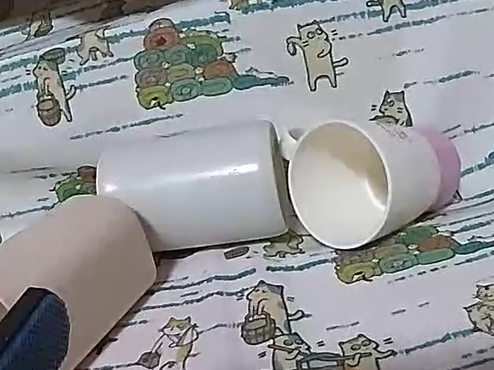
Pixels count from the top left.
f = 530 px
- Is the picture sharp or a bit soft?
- The picture is a bit soft, with fine details slightly blurred.
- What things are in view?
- Two cups, patterned cloth, part of a gripper
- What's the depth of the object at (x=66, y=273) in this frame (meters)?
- 0.25 meters
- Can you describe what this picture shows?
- Two light-coloured cups lie on their sides on a cloth printed with cartoon cats, with part of a gripper at the lower left.
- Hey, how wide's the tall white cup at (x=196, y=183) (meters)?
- 0.10 meters
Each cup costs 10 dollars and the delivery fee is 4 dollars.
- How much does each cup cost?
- Each cup costs 10 dollars.
